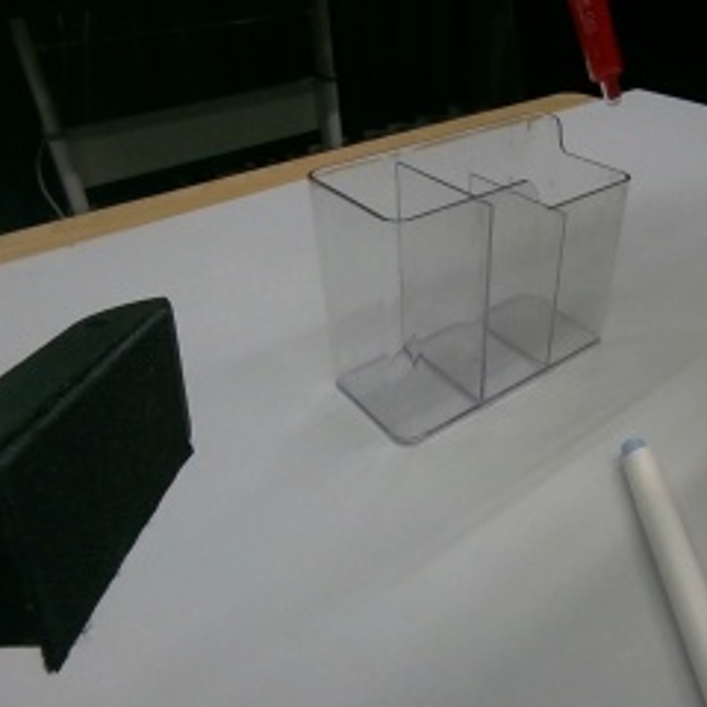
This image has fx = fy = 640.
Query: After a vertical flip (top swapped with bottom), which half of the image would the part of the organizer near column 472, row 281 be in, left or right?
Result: right
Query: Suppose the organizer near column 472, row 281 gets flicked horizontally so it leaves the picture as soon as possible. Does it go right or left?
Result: right
